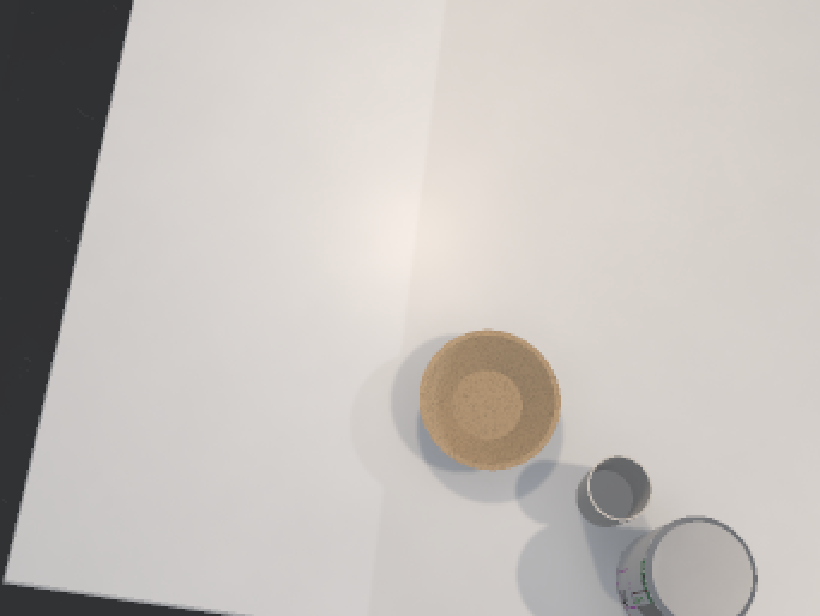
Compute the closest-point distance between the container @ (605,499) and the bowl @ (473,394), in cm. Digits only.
4
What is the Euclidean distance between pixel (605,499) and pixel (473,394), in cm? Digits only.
13
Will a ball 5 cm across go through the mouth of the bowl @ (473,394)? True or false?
true
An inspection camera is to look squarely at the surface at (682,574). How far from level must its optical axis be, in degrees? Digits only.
90
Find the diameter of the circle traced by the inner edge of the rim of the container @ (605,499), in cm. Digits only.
4
